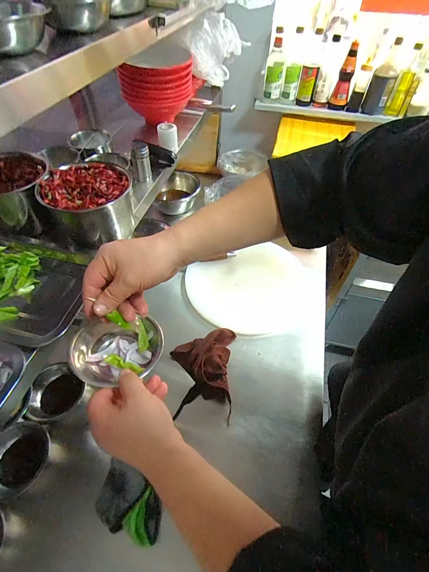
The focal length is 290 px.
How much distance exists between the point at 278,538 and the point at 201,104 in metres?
1.083

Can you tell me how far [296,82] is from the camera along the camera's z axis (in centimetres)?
110.0

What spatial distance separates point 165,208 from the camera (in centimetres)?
103.6

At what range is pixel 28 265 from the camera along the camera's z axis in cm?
49.9

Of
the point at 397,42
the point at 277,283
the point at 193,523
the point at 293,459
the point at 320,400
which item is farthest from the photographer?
the point at 397,42

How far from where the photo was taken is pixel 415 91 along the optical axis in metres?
1.005

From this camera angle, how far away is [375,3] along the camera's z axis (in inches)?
41.15

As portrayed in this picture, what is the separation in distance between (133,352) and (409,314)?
0.367 metres

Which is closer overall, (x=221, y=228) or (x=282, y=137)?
(x=221, y=228)

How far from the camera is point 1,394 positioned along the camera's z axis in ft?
1.229

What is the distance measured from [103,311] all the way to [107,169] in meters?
0.312

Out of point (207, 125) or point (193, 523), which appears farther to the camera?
point (207, 125)

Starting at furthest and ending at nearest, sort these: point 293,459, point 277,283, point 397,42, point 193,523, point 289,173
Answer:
point 397,42 → point 277,283 → point 293,459 → point 289,173 → point 193,523

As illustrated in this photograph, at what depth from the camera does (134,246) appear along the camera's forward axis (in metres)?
0.353

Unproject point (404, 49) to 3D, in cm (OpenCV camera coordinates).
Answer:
(64.7, -80.5, 97.5)

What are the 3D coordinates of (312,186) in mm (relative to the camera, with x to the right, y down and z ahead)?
(120, -122, 351)

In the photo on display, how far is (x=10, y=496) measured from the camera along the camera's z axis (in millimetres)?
527

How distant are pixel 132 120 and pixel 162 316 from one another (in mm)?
625

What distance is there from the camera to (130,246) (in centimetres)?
35.1

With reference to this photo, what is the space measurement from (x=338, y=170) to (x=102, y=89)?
2.611 feet

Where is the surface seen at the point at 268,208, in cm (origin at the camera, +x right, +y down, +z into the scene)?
(7.1, -10.1, 37.3)

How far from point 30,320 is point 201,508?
14.17 inches
